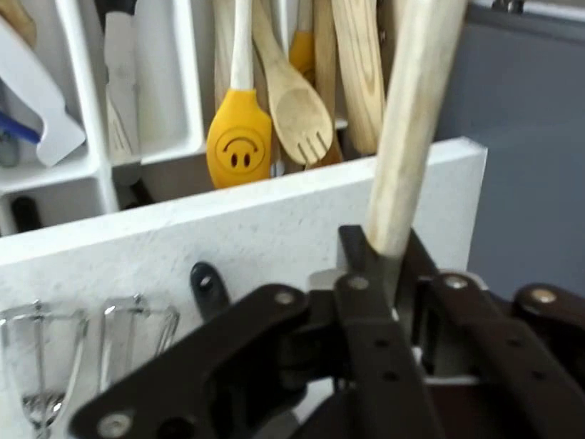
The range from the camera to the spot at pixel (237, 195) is 17.4 inches.
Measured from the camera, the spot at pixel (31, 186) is 18.5 inches away.
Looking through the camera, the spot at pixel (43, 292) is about 15.2 inches away.
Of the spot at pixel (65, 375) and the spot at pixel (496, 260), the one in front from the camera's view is the spot at pixel (65, 375).
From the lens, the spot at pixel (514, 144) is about 20.5 inches away.
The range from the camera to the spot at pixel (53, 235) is 15.1 inches.
